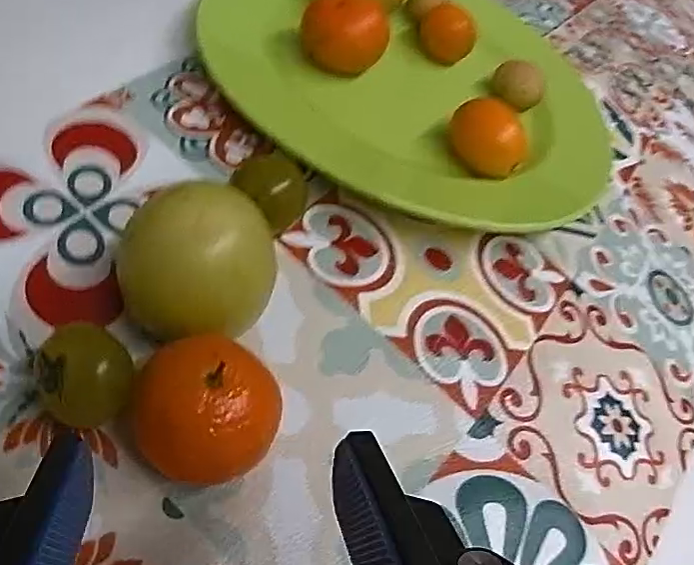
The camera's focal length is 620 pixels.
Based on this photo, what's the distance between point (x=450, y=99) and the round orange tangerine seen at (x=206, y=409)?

I get 8in.

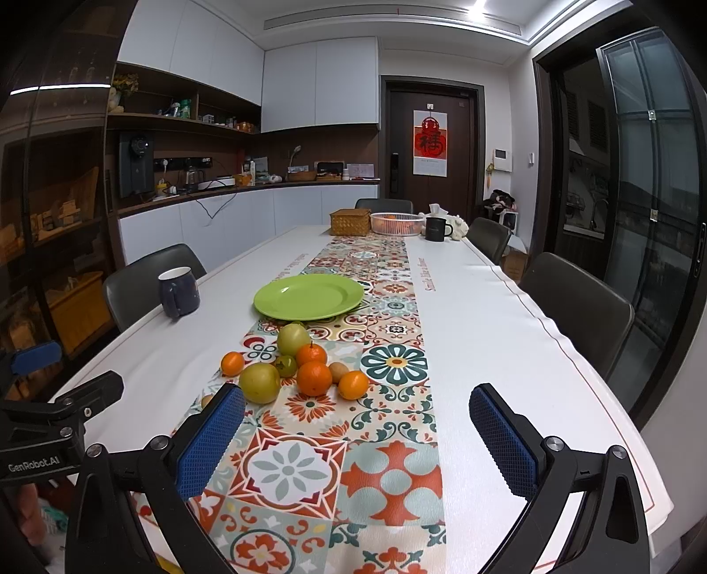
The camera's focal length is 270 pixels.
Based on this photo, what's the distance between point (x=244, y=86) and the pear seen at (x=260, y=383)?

I get 90in.

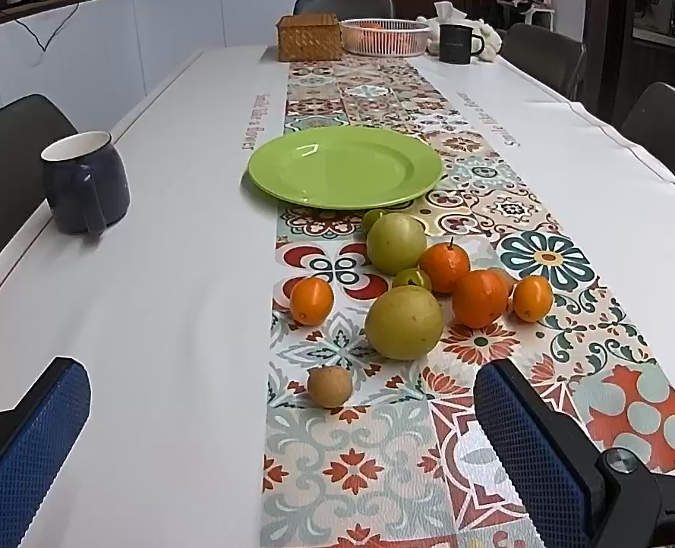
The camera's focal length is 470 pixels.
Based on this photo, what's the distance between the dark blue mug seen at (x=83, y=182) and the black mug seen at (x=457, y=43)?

I get 38in.

